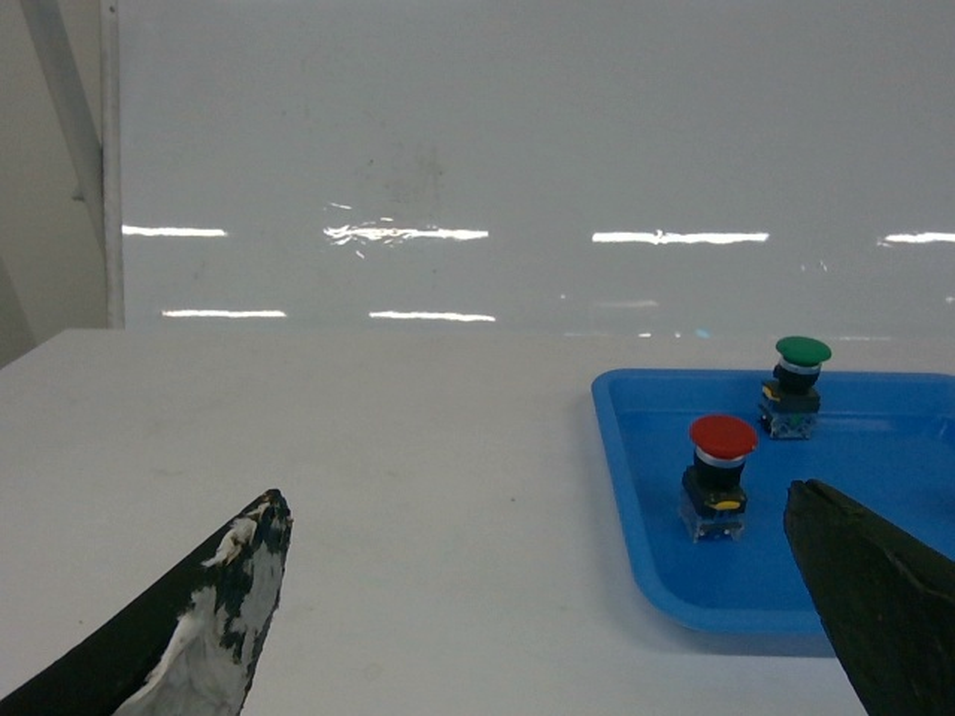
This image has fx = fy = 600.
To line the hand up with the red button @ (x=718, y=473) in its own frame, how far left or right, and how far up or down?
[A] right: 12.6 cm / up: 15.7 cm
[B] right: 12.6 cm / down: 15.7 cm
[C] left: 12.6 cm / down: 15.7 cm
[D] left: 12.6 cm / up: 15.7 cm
[B] right: 12.6 cm / down: 15.7 cm
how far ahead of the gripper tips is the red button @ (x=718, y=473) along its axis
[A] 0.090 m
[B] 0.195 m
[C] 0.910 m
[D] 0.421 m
[B] 0.195 m
